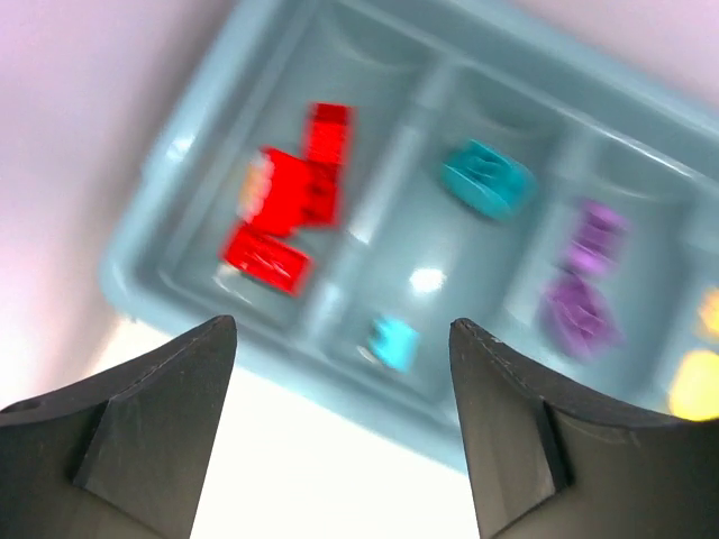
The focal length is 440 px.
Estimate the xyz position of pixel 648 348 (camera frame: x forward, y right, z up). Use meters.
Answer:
(0.348, 0.235, -0.058)

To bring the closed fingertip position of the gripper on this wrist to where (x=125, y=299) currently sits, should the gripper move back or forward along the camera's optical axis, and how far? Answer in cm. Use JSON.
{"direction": "forward", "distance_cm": 11.5}

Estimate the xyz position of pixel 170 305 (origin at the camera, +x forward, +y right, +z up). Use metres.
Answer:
(0.269, -0.114, -0.018)

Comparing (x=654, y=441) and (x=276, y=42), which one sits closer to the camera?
(x=654, y=441)

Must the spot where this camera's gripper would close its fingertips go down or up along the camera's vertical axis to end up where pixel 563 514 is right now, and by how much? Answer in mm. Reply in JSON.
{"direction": "down", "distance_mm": 21}

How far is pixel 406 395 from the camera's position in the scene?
320 mm

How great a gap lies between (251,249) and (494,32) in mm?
236

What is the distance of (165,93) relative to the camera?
0.324 meters

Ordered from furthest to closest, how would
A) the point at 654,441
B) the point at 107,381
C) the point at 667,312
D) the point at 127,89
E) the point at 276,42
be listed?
the point at 667,312, the point at 276,42, the point at 127,89, the point at 107,381, the point at 654,441

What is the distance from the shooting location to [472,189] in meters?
0.339

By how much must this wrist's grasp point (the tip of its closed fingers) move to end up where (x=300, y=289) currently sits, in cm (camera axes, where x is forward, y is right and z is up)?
(18.4, -3.6, 0.7)

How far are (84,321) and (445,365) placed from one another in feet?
0.940

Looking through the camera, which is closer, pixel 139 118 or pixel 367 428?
pixel 367 428

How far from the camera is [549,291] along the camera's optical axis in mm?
340

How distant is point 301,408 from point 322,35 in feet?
1.005

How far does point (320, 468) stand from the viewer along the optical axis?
0.351 meters

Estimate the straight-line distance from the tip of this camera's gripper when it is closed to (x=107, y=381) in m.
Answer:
0.076

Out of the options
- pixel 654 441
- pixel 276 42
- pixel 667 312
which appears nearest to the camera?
pixel 654 441

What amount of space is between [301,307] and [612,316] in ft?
0.837

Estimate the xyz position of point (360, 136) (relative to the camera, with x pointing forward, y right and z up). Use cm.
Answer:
(36.0, 0.4, 11.5)

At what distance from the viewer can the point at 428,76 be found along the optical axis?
334 millimetres

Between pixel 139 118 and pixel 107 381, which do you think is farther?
pixel 139 118

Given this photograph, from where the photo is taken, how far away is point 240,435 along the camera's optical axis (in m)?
0.349

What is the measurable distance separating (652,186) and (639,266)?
0.218 ft

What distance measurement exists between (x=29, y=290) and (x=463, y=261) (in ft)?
1.022

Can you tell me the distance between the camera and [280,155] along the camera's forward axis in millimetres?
331

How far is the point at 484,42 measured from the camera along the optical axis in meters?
0.318
